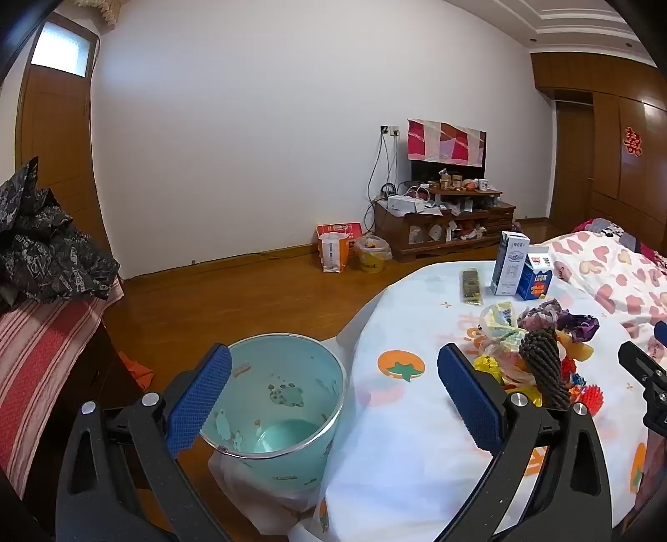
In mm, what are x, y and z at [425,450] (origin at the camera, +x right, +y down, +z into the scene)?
(95, 183, 209)

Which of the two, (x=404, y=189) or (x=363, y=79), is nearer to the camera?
(x=363, y=79)

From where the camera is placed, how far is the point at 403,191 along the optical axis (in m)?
2.187

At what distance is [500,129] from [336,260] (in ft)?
8.230

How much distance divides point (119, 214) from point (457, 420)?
2425mm

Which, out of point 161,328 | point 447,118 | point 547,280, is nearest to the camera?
point 547,280

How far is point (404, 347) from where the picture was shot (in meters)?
0.355

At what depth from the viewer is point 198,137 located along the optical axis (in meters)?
1.540

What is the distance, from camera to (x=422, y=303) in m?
0.454

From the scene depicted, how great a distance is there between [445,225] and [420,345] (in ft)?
6.200

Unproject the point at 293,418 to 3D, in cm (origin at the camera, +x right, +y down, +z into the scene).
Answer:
(-8.3, 29.7, 46.5)

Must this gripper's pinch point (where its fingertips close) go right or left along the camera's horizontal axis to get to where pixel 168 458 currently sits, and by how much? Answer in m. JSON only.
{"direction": "left", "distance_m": 0.041}

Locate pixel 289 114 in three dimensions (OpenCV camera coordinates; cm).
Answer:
(-33.6, -122.2, 167.4)

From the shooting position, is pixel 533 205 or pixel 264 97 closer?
pixel 264 97

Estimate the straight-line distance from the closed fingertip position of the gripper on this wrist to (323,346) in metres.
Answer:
0.254

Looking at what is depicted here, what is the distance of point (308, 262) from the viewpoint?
2066 millimetres

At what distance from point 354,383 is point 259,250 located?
194.1 cm

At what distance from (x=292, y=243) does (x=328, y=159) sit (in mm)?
770

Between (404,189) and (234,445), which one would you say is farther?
(404,189)

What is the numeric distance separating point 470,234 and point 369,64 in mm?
1768

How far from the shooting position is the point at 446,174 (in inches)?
76.11

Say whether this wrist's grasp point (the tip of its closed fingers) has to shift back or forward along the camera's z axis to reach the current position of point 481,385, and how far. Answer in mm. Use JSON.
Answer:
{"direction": "back", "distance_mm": 57}

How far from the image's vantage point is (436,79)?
1.776 m

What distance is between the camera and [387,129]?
1.934 meters

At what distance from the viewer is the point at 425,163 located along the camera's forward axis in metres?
1.984

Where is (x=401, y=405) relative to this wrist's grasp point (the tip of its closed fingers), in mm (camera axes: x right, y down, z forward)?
(79, 118, 135)

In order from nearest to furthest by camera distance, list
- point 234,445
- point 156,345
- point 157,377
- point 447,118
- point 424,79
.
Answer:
point 234,445, point 157,377, point 156,345, point 424,79, point 447,118
